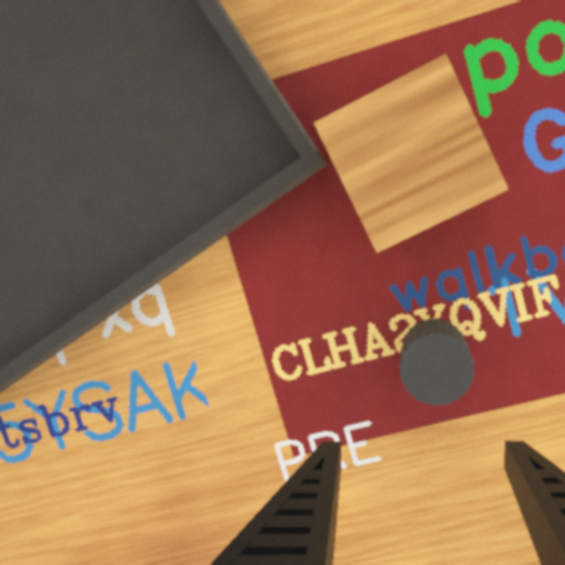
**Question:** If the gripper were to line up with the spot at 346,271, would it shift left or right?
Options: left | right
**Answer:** left

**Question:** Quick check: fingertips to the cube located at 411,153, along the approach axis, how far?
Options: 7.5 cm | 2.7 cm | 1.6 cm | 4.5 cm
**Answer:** 4.5 cm

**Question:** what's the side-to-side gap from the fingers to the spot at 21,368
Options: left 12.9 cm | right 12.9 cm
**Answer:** left 12.9 cm

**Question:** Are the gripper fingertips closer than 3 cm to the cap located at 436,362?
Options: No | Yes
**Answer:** No

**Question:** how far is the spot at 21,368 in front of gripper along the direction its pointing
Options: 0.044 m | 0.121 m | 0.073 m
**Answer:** 0.073 m

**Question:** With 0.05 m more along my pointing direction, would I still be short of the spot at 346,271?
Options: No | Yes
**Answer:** Yes

